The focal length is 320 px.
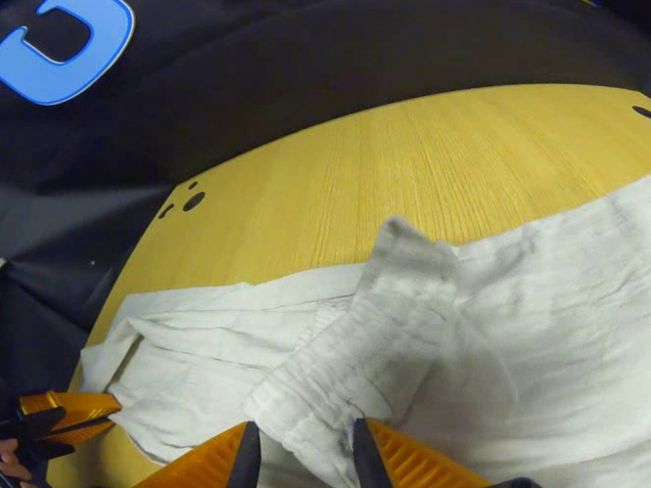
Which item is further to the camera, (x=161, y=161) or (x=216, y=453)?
(x=161, y=161)

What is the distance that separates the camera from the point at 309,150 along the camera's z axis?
47.0 centimetres

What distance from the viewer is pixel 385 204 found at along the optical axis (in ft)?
0.955

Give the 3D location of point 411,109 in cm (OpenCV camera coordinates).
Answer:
(14.1, -25.3, 45.6)

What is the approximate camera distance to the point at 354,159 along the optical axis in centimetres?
38.8

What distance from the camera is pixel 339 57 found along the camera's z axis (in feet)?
1.359

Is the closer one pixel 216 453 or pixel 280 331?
pixel 216 453

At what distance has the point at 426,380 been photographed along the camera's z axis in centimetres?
14.7

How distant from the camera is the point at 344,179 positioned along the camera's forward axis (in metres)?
0.360

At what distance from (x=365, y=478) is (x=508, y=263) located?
0.535 ft

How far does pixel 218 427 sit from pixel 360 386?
0.115 m

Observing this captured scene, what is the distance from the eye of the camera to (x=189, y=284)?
1.089 ft

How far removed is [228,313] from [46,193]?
0.623m

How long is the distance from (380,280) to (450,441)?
0.375 feet

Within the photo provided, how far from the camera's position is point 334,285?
231mm

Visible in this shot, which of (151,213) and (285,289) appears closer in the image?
(285,289)

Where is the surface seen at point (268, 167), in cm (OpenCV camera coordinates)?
(-8.7, -14.0, 48.0)
